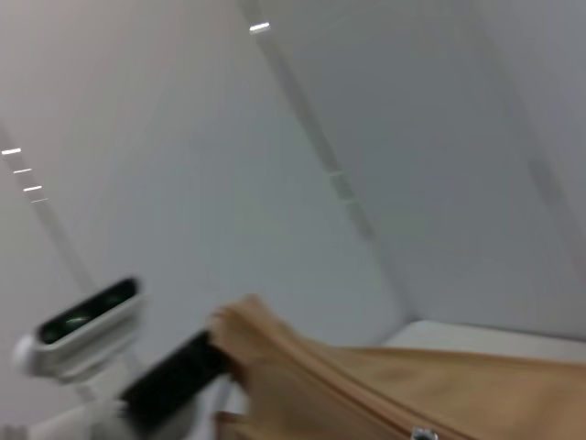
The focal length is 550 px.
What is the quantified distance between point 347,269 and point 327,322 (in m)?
0.093

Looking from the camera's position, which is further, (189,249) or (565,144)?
(189,249)

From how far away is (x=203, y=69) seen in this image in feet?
2.813

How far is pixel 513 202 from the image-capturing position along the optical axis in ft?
2.228

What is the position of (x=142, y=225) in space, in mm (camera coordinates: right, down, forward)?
(-229, 5, 812)

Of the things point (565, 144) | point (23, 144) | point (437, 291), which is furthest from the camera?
point (437, 291)

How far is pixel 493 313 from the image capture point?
790mm

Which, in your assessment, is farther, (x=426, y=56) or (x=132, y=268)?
(x=132, y=268)

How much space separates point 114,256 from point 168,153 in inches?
6.66

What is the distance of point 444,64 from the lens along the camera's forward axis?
0.665m

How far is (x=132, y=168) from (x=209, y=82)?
0.178 m

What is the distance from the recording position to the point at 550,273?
686 millimetres

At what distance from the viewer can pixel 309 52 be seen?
85.0cm

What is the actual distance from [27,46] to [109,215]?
260 millimetres

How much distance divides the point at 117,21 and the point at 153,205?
10.82 inches

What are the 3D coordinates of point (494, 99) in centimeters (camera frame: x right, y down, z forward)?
(22.2, -13.8, 63.4)

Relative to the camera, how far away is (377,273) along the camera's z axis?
3.071ft

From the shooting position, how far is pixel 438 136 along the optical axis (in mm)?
720

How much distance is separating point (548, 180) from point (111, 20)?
636 millimetres

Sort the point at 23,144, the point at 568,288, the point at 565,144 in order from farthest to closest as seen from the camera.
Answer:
the point at 23,144 → the point at 568,288 → the point at 565,144

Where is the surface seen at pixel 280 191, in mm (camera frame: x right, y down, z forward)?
(-30, -48, 887)

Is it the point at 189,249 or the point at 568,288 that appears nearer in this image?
the point at 568,288

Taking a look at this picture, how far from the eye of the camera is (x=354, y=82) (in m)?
0.798
